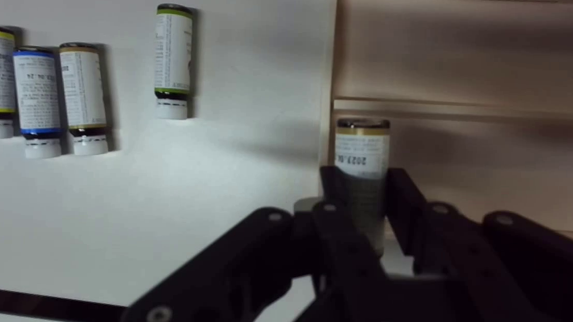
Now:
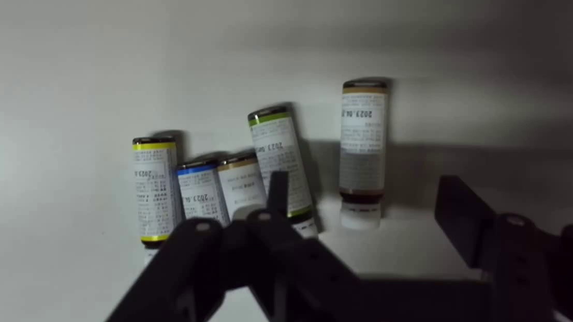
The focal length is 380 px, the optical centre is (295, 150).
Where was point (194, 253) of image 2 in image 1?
on the gripper
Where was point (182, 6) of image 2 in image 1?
out of view
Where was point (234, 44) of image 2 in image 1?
out of view
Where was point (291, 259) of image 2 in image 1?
on the gripper
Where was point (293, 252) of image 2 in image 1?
on the gripper
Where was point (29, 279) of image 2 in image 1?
out of view
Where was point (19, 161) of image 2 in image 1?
out of view
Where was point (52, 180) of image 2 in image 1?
out of view
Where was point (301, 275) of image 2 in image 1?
on the gripper
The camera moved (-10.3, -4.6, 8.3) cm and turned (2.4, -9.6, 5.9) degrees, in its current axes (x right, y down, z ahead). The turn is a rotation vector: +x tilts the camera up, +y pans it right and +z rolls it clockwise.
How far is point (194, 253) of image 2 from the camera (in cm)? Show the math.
Same point in image 1: it moves with the camera, so can't triangulate
Estimated depth ≈ 10.1 cm
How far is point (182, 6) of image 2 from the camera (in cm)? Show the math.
Same point in image 1: out of view, so can't triangulate
Estimated depth ≈ 22.7 cm
